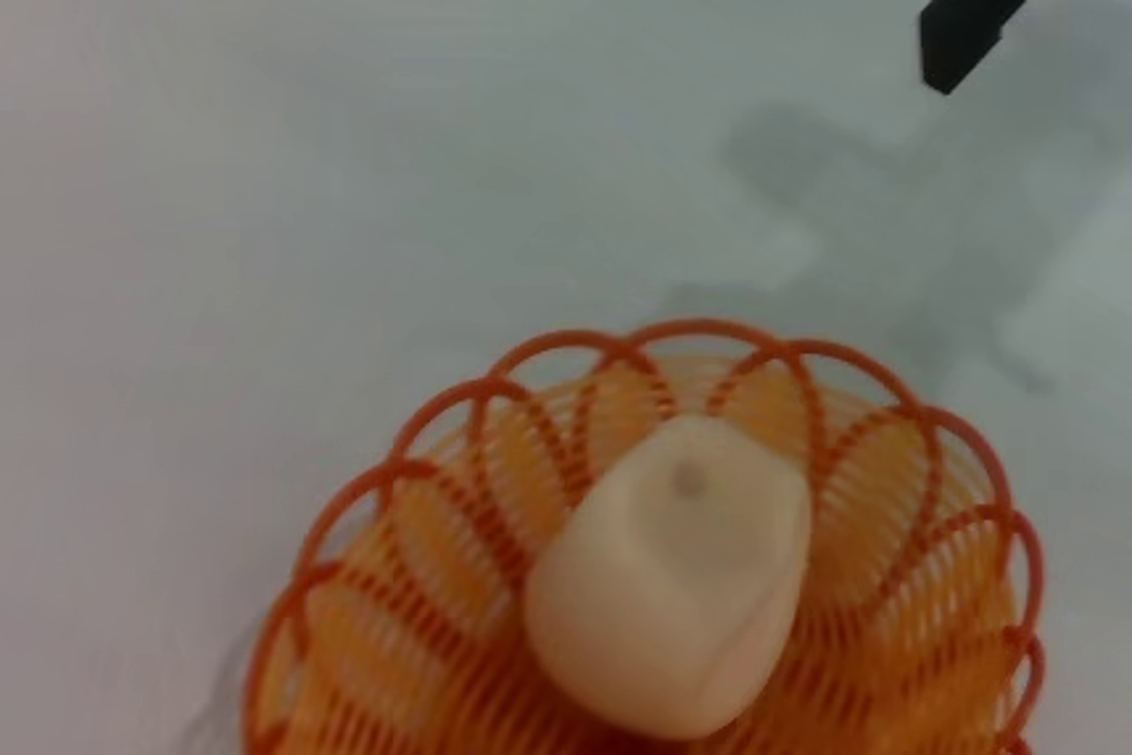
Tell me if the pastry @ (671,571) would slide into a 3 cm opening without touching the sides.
no
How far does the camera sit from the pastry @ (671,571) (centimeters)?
around 30.8 cm
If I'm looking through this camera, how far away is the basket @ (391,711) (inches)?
around 11.9 in
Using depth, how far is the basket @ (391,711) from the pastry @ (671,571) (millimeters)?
around 58 mm
